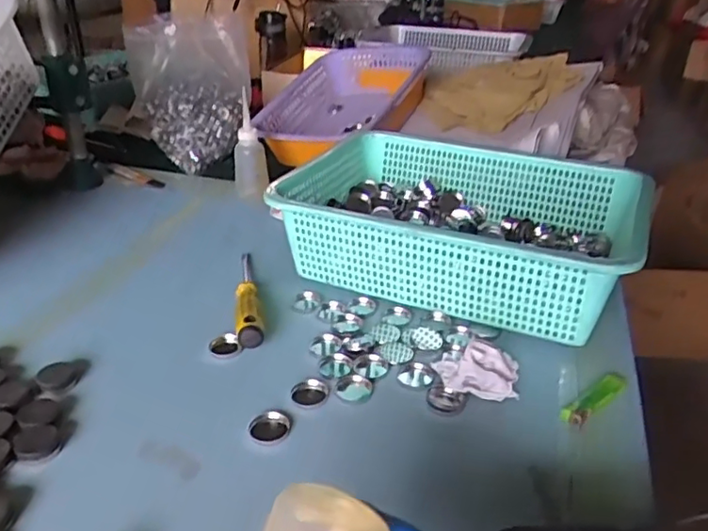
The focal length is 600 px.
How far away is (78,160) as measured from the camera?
0.999 meters

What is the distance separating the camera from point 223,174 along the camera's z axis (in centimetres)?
104.5

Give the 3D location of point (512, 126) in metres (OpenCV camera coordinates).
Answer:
(0.275, -0.241, 1.044)

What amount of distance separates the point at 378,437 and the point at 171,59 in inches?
34.57

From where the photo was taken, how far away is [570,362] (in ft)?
2.058

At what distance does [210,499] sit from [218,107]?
79.9cm

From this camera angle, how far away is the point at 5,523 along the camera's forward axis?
1.413 feet

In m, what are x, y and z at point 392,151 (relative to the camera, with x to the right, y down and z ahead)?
(0.056, -0.168, 0.881)

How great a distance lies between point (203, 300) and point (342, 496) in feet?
2.167

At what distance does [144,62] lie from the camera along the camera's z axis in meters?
1.106

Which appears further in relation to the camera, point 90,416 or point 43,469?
point 90,416

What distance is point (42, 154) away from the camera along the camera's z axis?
1.025m

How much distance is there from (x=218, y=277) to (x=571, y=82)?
2.397 feet

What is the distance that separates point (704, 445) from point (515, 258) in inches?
74.36

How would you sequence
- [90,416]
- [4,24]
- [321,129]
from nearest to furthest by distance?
1. [90,416]
2. [4,24]
3. [321,129]

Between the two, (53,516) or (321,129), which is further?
(321,129)

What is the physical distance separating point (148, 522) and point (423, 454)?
22.8cm

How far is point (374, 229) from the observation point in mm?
634

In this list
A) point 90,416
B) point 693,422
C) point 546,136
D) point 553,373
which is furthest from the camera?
point 693,422

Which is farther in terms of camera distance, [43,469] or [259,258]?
[259,258]

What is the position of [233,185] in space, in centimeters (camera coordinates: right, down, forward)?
(-20.2, -13.6, 101.3)

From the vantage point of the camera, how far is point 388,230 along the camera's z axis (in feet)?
2.053

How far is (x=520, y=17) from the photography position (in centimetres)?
233.6
